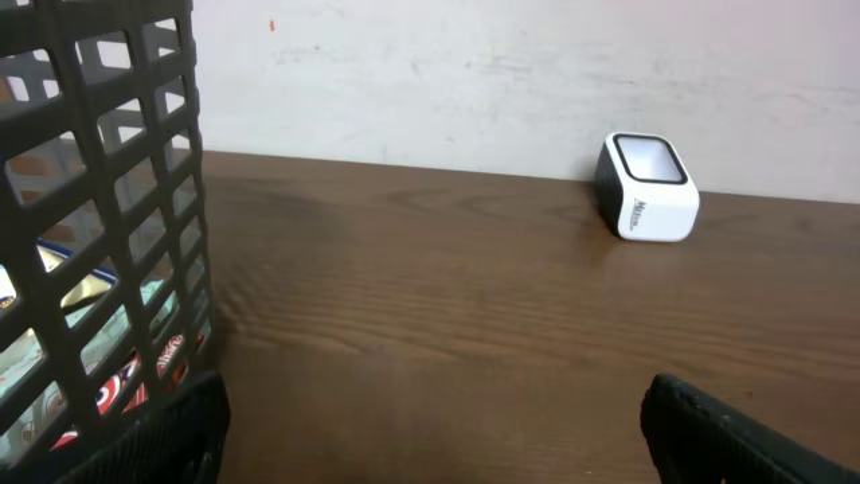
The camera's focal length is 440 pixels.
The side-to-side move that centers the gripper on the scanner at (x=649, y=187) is 225 mm right.
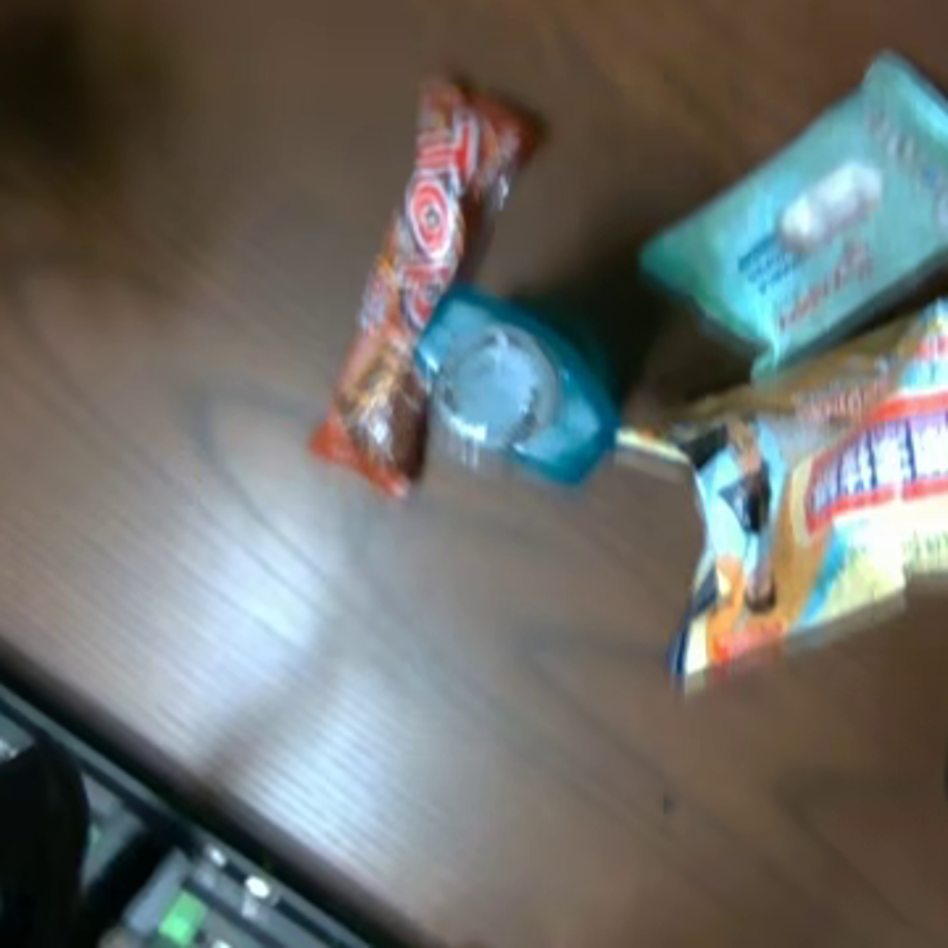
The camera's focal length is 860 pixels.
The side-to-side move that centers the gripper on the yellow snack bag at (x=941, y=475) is 175 mm right.
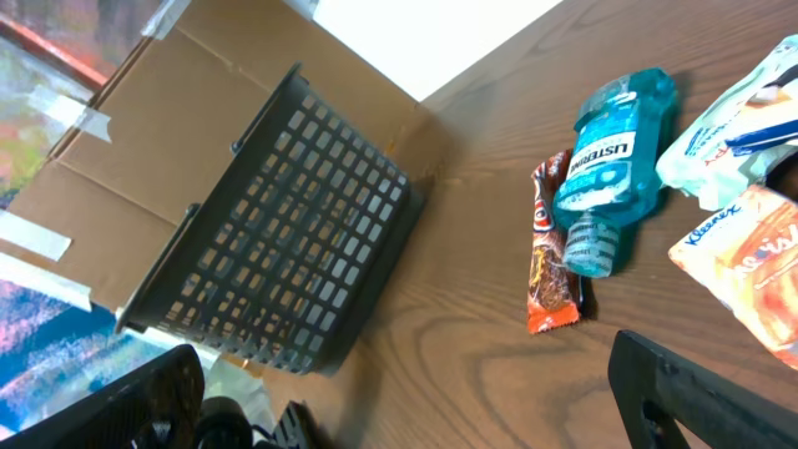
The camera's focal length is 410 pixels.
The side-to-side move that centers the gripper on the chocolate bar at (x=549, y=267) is 112 mm right.
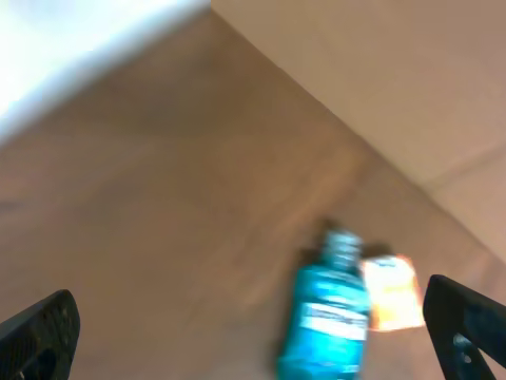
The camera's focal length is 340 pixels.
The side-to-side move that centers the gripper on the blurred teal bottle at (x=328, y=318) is 87 mm right.
